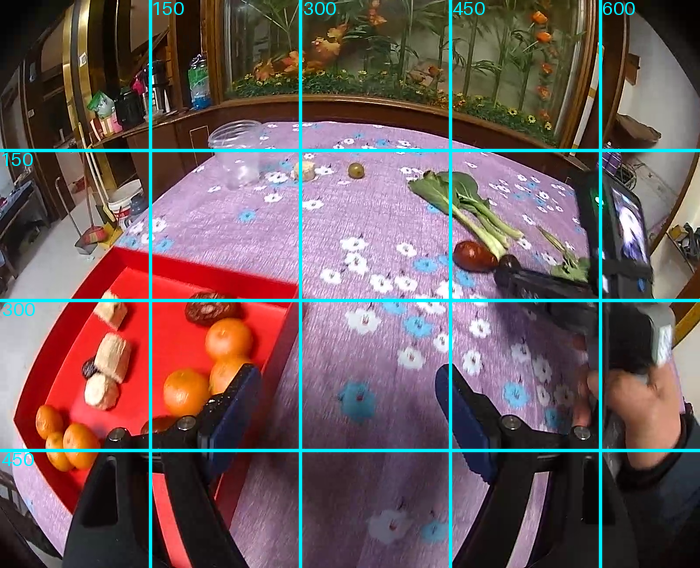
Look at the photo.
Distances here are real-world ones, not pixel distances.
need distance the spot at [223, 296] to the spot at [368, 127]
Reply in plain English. About 53.4 centimetres apart.
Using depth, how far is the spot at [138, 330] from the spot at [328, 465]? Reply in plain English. 19.4 centimetres or so.
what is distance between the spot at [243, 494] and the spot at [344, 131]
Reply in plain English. Close to 61.3 centimetres.
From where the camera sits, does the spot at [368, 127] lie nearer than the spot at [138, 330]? No
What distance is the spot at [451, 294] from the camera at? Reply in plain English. About 23.0 centimetres from the camera.
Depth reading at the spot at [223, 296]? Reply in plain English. 18.6 centimetres or so.
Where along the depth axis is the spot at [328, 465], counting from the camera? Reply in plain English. 13.9 centimetres, roughly.
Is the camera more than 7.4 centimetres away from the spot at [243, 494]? Yes
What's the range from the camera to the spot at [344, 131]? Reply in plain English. Approximately 50.4 centimetres.
